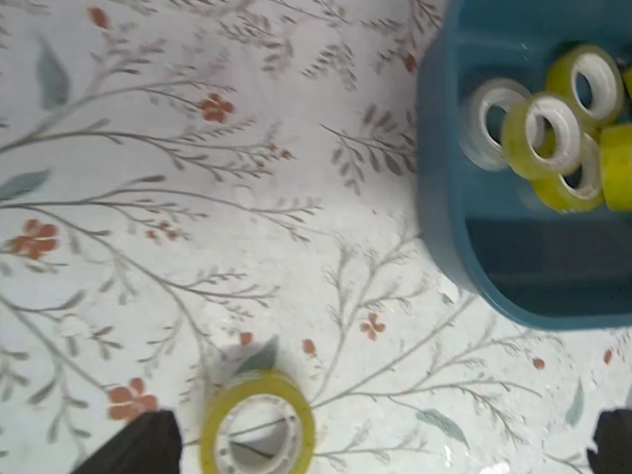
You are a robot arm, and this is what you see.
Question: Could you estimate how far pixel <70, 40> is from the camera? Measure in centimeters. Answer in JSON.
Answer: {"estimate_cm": 22.1}

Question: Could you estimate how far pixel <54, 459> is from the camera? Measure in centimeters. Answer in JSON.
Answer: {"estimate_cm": 22.0}

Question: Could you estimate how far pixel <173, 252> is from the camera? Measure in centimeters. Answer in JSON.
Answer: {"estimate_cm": 22.8}

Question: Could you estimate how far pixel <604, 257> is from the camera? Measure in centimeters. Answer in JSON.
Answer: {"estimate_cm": 26.1}

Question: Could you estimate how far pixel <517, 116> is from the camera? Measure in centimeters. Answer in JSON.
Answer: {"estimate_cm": 22.8}

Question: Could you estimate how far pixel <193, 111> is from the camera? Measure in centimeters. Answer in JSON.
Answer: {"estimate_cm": 23.0}

